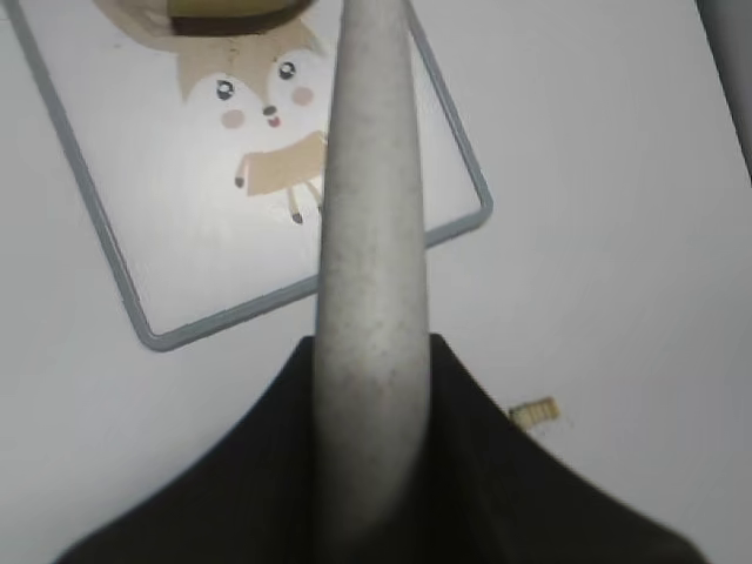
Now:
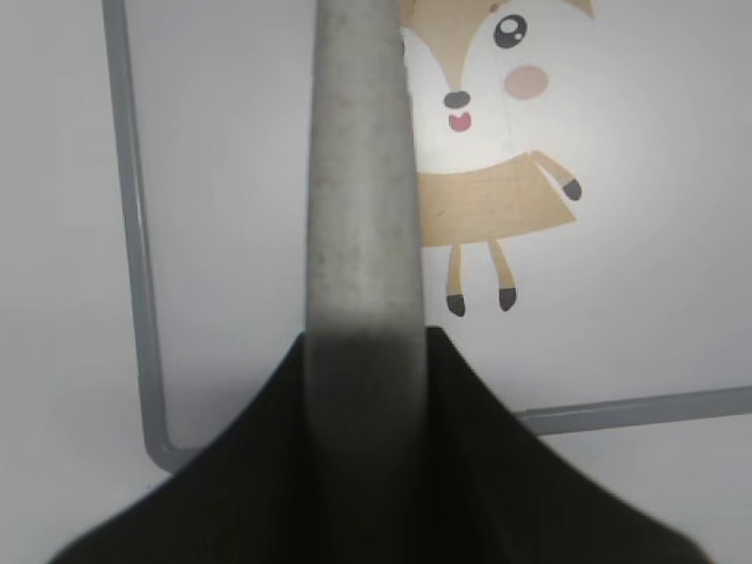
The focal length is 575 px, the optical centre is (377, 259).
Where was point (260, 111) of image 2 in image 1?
[157, 135]
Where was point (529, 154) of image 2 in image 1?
[315, 132]
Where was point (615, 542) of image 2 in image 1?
on the gripper
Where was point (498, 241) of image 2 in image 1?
[309, 180]
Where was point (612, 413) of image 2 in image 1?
hidden
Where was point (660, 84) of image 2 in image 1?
hidden
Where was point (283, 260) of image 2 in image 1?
[193, 216]
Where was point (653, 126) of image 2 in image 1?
hidden
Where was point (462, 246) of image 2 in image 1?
[292, 187]
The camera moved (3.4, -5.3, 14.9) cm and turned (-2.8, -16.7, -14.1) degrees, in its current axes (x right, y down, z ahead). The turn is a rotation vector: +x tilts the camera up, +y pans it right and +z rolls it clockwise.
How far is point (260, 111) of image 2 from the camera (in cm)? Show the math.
In image 1: (157, 135)
Lens distortion: small
Corrected for the turn = (157, 135) rotated by (2.8, 16.7, 14.1) degrees = (369, 85)
Disparity in x = 369 - 260 = 109 px
Pixels from centre = 369 - 377 = -8 px
Depth = (focal length * move right - pixels from centre * move ahead) / disparity = (575 * 3.4 - (-8) * 14.9) / 109 = (1955 - (-119.2)) / 109 = 2074.2 / 109 = 19.0 cm
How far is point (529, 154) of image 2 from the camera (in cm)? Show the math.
In image 1: (315, 132)
Lens distortion: small
Corrected for the turn = (315, 132) rotated by (2.8, 16.7, 14.1) degrees = (520, 109)
Disparity in y = 109 - 154 = -45 px
Pixels from centre = 109 - 259 = -150 px
Depth = (focal length * move down - pixels from centre * move ahead) / disparity = (575 * (-5.3) - (-150) * 14.9) / (-45) = (-3047.5 - (-2235)) / (-45) = -812.5 / (-45) = 18.1 cm
